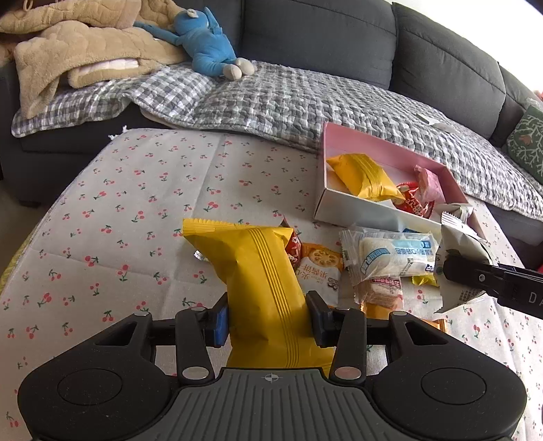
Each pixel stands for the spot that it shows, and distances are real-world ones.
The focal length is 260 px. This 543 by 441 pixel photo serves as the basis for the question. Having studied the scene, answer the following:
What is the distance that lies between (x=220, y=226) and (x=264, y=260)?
0.111 feet

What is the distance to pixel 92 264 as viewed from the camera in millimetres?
212

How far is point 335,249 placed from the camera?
0.930 ft

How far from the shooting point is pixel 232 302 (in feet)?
0.399

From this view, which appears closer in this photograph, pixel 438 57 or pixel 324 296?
pixel 324 296

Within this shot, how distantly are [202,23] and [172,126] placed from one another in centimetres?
46.4

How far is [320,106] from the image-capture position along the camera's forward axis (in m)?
0.463

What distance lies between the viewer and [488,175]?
17.89 inches

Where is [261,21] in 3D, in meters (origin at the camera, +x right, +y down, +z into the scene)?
(-0.036, -0.694, 0.708)

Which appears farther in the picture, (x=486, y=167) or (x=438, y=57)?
(x=438, y=57)

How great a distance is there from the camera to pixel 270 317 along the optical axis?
115 millimetres

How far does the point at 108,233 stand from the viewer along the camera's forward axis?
0.245 m

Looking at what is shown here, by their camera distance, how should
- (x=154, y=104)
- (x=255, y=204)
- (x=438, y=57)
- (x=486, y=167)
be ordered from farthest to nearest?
(x=438, y=57) > (x=486, y=167) > (x=154, y=104) > (x=255, y=204)

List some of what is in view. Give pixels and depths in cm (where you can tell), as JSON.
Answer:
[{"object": "clear-wrapped white cake", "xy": [393, 257]}, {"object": "cherry-print tablecloth", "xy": [132, 203], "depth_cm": 28.5}]

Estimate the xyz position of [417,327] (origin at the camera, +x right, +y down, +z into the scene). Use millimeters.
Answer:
(54, 39, 79)

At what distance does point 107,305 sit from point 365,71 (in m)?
0.973

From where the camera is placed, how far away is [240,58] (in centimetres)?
58.9
